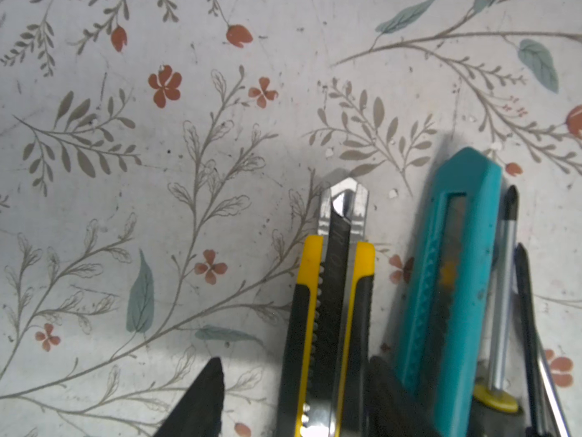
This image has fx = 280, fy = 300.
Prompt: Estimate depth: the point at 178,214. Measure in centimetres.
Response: The camera is 12.8 centimetres from the point at 178,214.

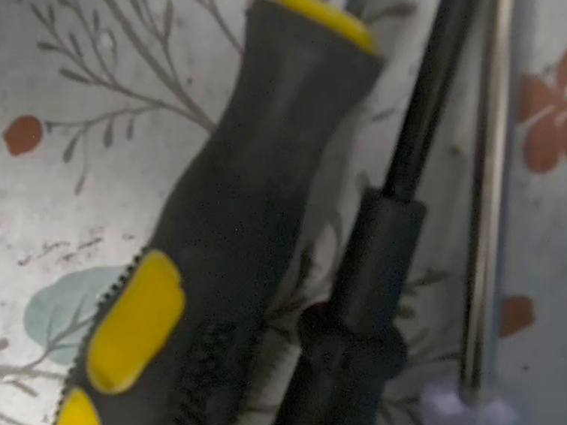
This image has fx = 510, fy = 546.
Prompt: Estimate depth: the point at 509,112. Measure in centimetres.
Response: The camera is 7.1 centimetres from the point at 509,112.

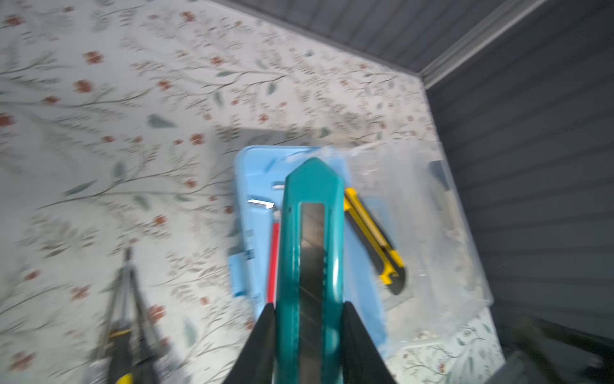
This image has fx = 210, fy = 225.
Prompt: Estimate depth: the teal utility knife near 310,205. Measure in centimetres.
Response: The camera is 8.4 centimetres from the teal utility knife near 310,205.

